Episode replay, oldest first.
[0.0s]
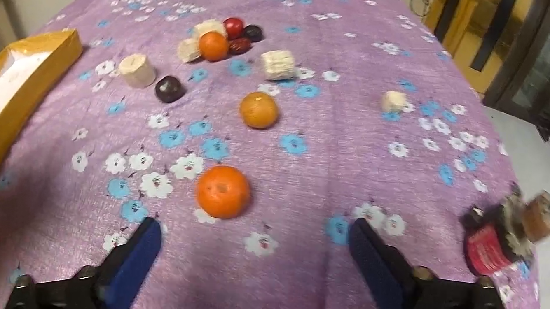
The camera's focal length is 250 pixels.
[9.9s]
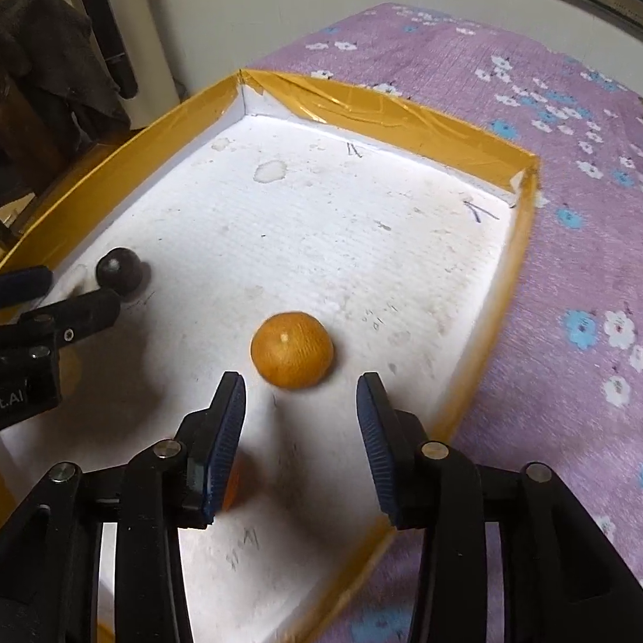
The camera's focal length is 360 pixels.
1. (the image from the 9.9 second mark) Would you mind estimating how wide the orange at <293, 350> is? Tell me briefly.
Approximately 3.1 cm.
